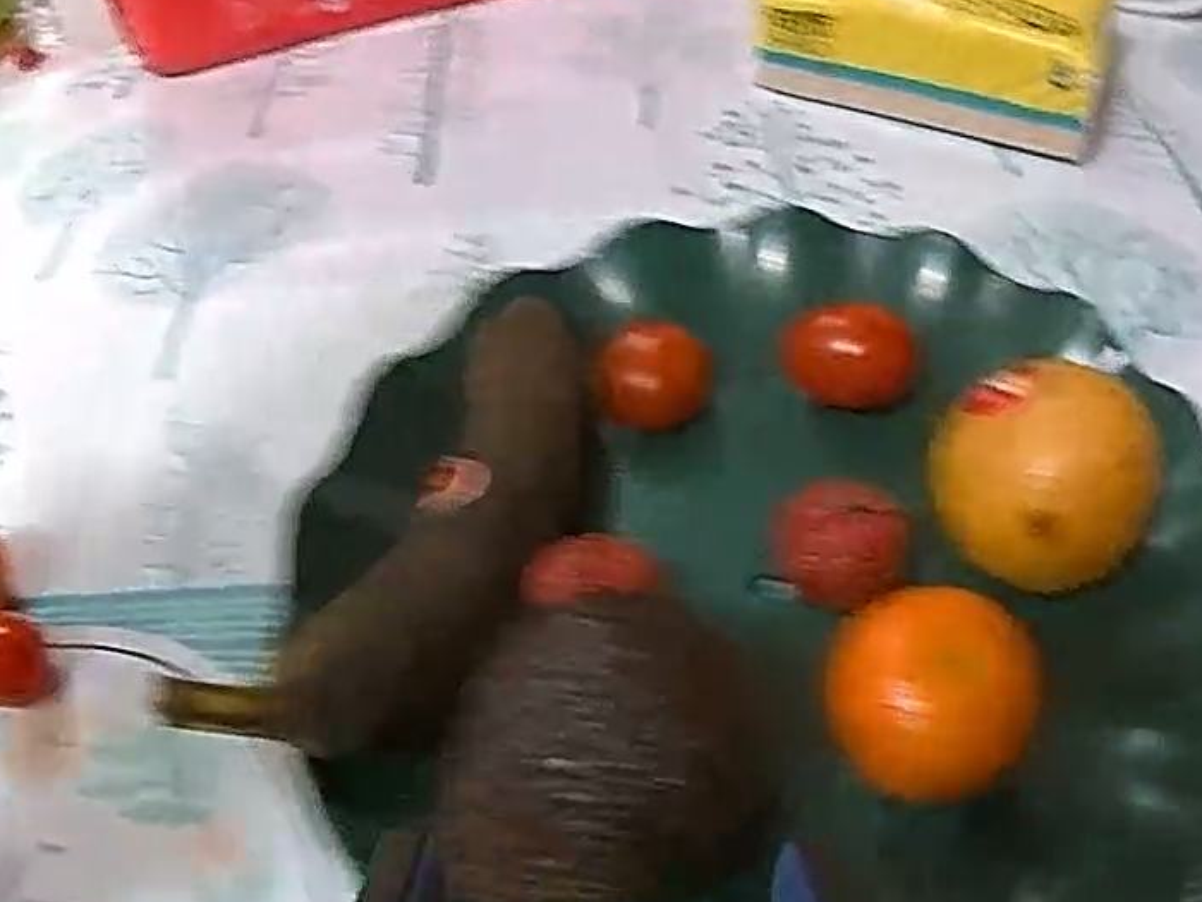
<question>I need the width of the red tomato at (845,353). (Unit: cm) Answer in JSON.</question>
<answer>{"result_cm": 3.7}</answer>
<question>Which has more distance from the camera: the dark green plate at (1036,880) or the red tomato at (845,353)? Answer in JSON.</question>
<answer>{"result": "red tomato"}</answer>
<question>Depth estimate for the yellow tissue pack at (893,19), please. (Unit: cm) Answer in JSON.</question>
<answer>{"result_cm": 33.2}</answer>
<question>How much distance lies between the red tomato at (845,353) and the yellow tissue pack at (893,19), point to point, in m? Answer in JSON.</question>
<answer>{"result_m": 0.164}</answer>
